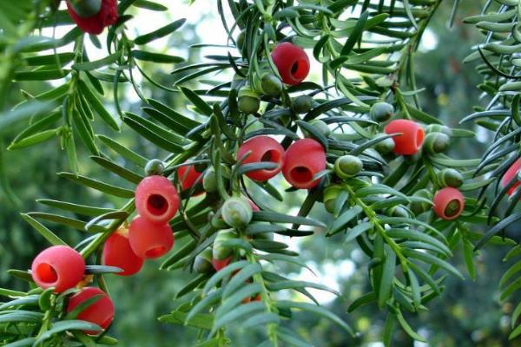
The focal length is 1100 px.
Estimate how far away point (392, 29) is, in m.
0.273
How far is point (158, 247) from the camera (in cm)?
21.0
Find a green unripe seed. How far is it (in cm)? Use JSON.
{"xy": [236, 212], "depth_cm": 19.1}
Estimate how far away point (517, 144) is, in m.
0.230
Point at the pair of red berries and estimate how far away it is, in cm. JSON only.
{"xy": [68, 278], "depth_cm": 20.6}
